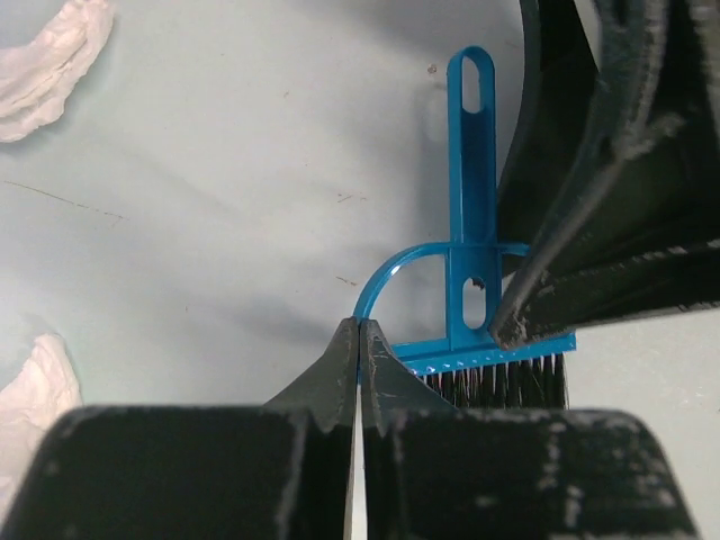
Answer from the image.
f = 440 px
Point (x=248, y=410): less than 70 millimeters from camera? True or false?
True

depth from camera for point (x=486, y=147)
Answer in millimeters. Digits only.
174

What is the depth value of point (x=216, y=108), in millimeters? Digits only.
204

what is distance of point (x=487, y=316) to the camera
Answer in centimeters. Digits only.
17.3

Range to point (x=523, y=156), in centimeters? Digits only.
17.2

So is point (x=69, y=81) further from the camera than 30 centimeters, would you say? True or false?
False

